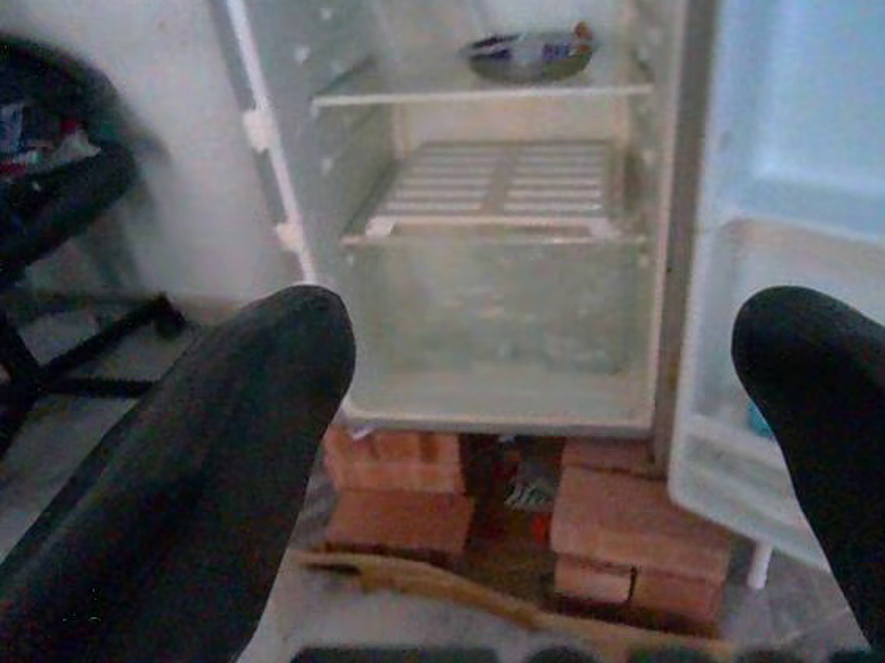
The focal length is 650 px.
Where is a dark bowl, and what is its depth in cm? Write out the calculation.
Pixel: (528, 55)
Edge pixels: (470, 65), (595, 47)
Span in the image = √((595 - 470)² + (65 - 47)²) = 126 px
Physical span ≈ 13.9 cm
Distance = focal length · physical span / span in the image = 650 · 13.9 / 126 = 71.7 cm
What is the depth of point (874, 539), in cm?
7.3
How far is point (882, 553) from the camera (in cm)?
7.1
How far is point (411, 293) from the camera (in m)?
0.873
